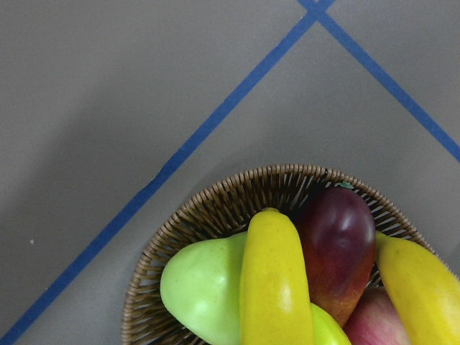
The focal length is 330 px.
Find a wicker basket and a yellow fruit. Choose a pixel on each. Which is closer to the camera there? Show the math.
Wicker basket: at (221, 211), depth: about 24.9 cm
Yellow fruit: at (275, 309), depth: about 15.8 cm
Comparison: 15.8 < 24.9
Closer to the camera: yellow fruit
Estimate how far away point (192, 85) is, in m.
0.267
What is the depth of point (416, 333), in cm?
18.6
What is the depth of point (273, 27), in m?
0.271
